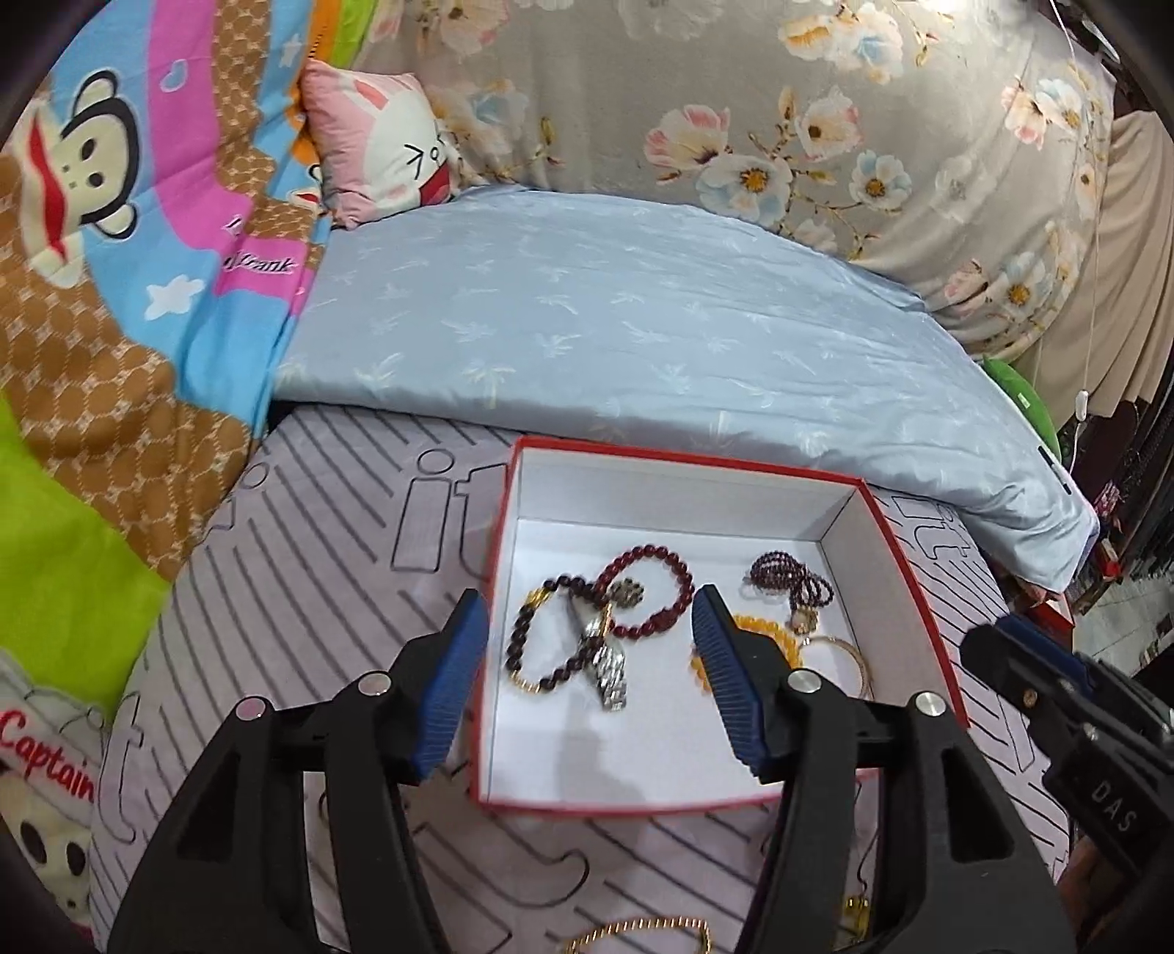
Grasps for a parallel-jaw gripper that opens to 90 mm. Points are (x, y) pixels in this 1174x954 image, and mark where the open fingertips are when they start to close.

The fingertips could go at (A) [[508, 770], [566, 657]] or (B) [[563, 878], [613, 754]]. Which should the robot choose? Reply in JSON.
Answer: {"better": "B", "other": "finger_hits_object"}

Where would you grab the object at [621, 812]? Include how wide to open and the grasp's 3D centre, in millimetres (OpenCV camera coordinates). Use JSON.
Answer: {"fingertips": [[583, 853], [616, 779]], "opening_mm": 34, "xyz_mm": [5, 127, 134]}

